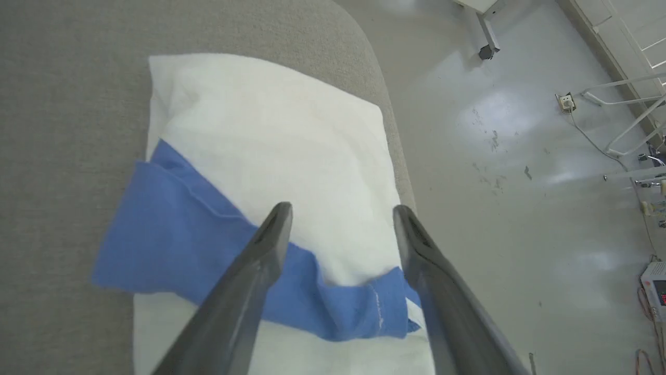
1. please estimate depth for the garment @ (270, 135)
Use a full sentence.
The garment @ (270, 135) has a depth from the camera of 14.6 cm.
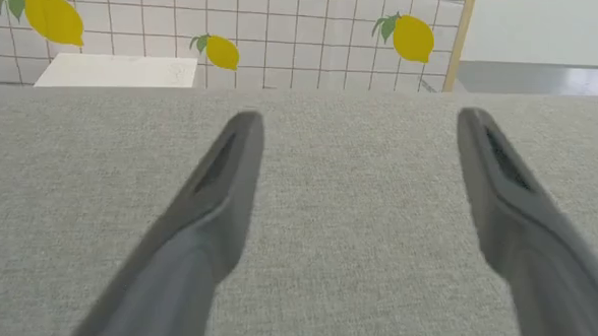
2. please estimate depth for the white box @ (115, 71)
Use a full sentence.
The white box @ (115, 71) has a depth from the camera of 80.3 cm.
